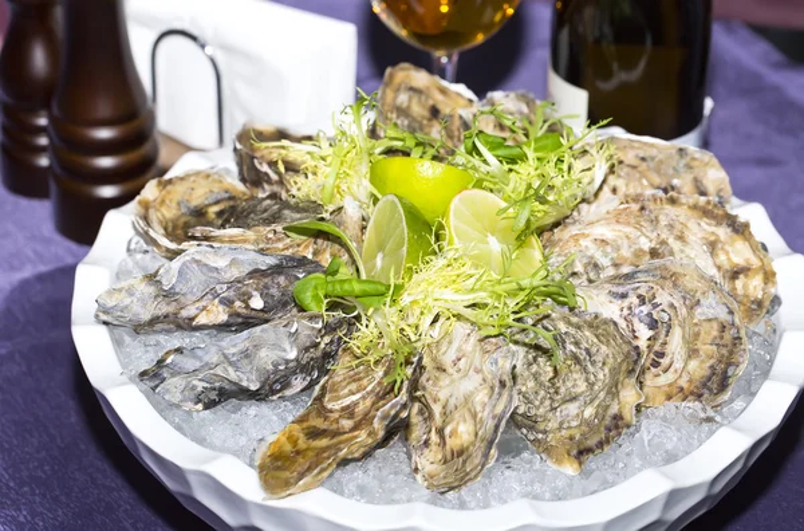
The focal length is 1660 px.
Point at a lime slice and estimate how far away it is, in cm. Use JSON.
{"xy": [420, 183], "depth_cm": 77.7}
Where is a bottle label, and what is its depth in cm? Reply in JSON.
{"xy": [568, 99], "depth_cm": 98.6}
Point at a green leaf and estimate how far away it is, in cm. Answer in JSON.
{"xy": [328, 229], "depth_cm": 75.6}
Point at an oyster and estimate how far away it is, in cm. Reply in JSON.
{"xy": [669, 239], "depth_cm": 78.8}
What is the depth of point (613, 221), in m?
0.796
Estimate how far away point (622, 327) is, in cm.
73.0
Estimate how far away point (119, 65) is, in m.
0.930
